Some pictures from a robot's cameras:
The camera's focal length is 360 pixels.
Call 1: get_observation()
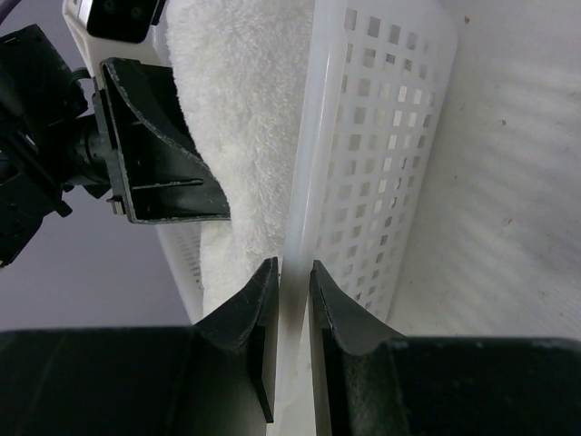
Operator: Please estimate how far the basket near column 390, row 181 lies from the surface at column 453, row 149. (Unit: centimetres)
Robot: 4.1
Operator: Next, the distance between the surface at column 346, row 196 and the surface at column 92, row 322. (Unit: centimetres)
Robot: 72.5
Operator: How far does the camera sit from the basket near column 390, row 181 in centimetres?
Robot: 17.3
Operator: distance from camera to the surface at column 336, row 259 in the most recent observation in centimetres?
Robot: 16.0
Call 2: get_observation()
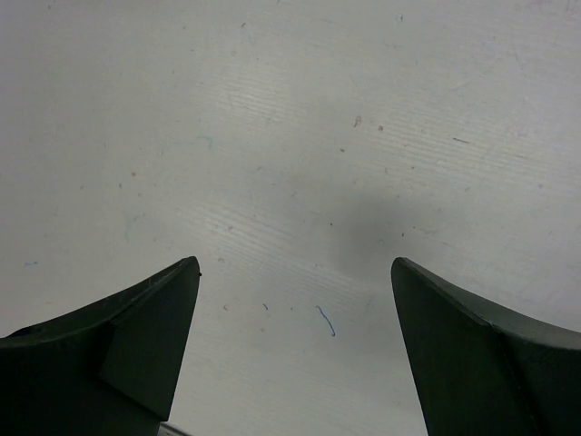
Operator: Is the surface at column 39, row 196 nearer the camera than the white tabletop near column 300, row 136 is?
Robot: no
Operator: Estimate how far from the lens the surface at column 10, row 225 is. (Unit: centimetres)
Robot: 30.6
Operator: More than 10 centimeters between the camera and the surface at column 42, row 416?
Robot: no
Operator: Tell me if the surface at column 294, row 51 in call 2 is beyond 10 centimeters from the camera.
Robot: yes
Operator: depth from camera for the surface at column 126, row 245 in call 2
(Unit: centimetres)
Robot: 27.8
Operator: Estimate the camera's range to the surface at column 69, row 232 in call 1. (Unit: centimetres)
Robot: 56.8
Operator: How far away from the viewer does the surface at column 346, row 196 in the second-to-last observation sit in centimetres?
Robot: 14.9
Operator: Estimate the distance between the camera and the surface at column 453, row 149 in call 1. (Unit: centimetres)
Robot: 18.3
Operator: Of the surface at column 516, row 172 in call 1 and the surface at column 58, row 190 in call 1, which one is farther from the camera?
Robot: surface at column 58, row 190 in call 1
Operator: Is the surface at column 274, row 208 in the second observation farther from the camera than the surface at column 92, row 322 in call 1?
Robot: no
